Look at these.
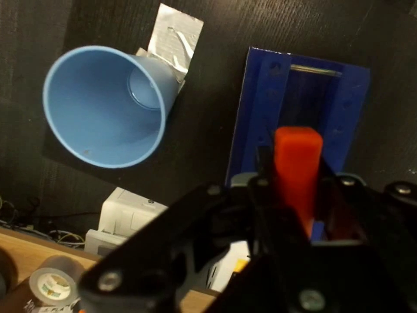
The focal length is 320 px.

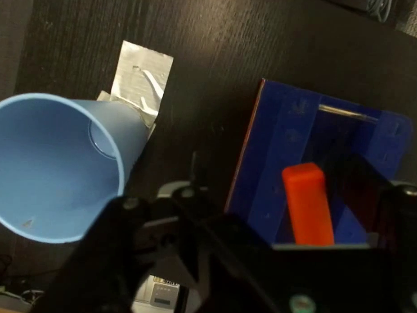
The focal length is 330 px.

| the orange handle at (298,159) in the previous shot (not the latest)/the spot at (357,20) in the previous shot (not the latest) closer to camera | orange handle at (298,159) in the previous shot (not the latest) |
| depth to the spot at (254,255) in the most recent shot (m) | 0.085 |
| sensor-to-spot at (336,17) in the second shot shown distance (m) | 0.282 |
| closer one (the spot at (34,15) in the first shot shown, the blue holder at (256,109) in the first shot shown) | blue holder at (256,109) in the first shot shown |
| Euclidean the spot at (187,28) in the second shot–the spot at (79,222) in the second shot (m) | 0.186 |
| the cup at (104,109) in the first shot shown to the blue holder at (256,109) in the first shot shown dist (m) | 0.144 |
